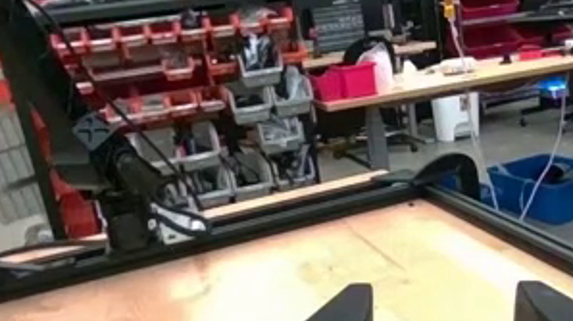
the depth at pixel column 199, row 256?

2.5 feet.

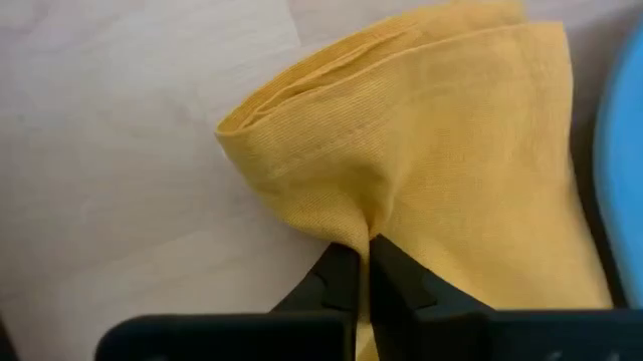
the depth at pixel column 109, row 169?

0.4 feet.

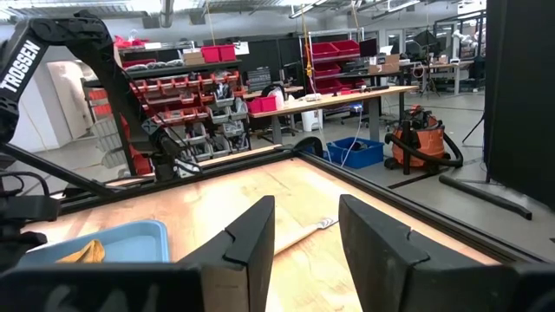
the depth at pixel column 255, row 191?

2.1 feet.

